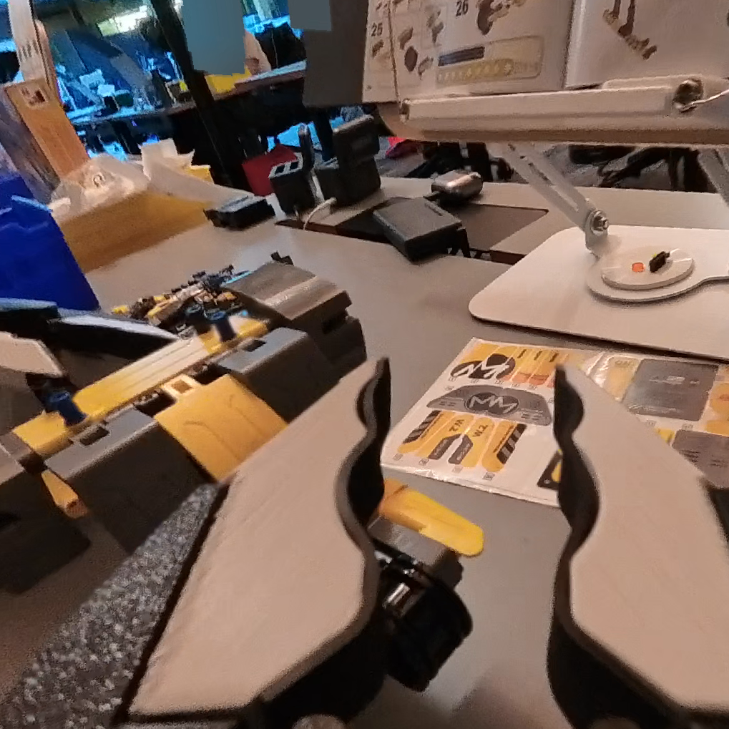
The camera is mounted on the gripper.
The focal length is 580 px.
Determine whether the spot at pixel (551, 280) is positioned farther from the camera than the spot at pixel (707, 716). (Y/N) Y.
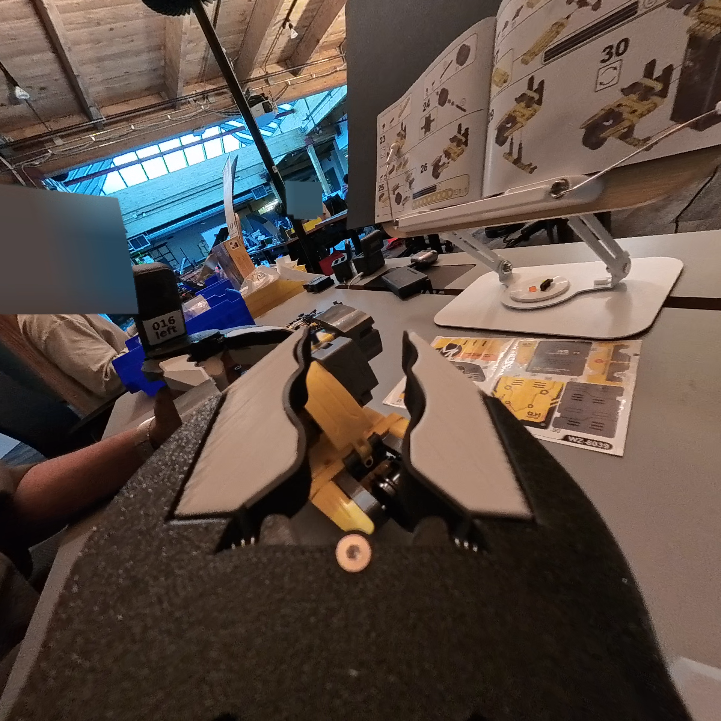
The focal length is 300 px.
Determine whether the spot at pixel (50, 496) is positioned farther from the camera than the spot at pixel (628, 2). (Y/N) Y.
